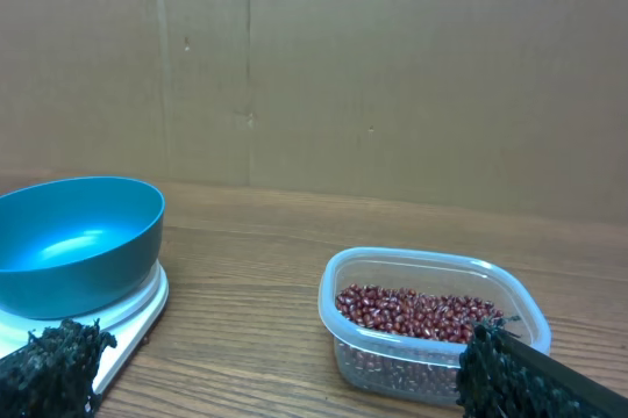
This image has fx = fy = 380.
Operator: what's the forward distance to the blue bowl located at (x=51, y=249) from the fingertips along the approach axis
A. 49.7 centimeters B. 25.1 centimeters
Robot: B. 25.1 centimeters
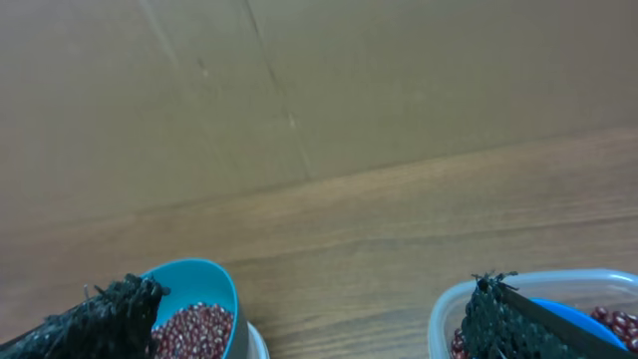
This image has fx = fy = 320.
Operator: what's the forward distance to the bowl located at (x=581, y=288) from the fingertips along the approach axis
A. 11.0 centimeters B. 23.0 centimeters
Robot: A. 11.0 centimeters
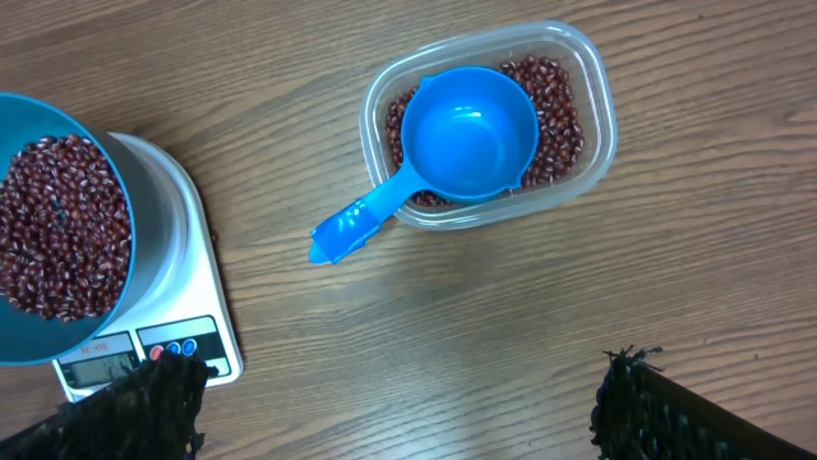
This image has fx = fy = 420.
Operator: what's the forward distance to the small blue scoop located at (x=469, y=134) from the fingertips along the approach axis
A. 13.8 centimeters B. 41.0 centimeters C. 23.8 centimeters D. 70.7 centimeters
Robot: C. 23.8 centimeters
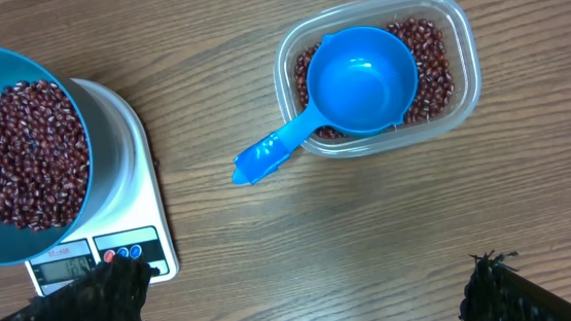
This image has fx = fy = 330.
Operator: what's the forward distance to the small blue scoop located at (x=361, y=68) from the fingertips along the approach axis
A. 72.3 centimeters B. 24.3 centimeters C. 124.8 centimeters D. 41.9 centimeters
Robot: B. 24.3 centimeters
